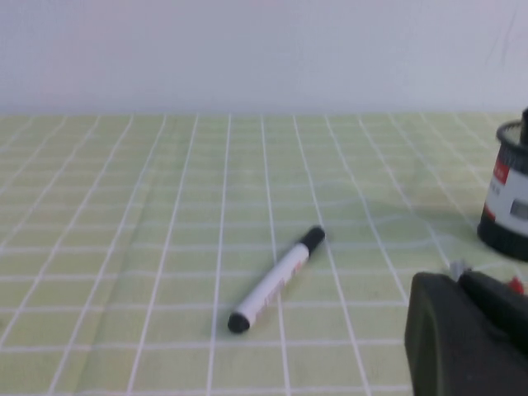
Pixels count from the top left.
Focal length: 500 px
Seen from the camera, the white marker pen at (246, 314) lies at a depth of 352 mm.
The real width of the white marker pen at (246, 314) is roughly 16 mm.
